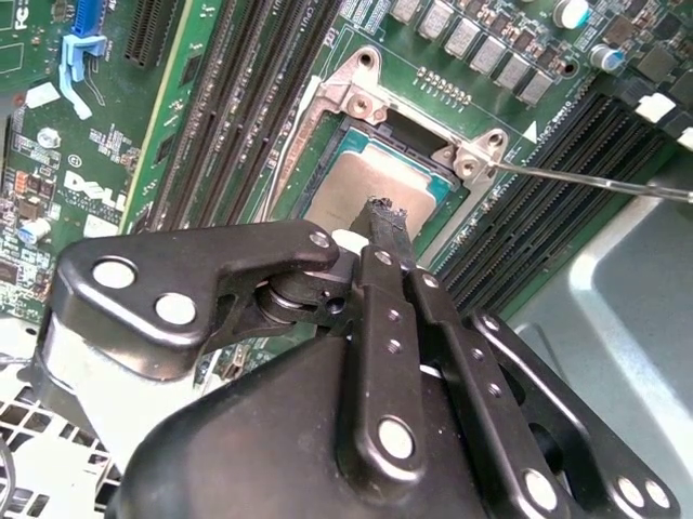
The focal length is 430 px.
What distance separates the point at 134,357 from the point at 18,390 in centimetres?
25.1

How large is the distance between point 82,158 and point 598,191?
203 mm

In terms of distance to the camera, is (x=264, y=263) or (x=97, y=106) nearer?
(x=264, y=263)

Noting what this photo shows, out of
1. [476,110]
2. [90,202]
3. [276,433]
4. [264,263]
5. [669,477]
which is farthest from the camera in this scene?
[90,202]

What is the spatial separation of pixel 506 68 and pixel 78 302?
0.453 ft

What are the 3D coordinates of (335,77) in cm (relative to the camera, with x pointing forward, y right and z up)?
(14.7, -0.4, 6.2)

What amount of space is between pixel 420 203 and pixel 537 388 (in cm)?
8.3

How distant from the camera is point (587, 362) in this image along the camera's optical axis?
0.523 feet

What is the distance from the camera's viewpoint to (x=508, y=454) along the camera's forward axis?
7.0 centimetres

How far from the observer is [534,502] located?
63 mm

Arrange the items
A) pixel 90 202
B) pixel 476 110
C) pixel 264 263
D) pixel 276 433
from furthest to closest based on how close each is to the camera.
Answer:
1. pixel 90 202
2. pixel 476 110
3. pixel 264 263
4. pixel 276 433

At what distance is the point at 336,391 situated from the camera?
0.073 m

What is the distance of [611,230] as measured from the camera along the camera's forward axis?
0.584 ft

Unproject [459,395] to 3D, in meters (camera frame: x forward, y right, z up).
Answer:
(0.085, 0.023, -0.028)

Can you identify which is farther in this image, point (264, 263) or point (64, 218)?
point (64, 218)

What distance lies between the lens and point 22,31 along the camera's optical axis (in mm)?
112

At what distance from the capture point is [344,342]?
8.7 centimetres

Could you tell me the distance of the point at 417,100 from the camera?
152mm

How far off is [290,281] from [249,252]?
1.8 centimetres

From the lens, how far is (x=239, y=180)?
0.551ft

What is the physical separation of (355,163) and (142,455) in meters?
0.125

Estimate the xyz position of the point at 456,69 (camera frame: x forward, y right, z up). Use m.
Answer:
(0.146, 0.038, 0.064)

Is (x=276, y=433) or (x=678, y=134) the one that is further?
(x=678, y=134)
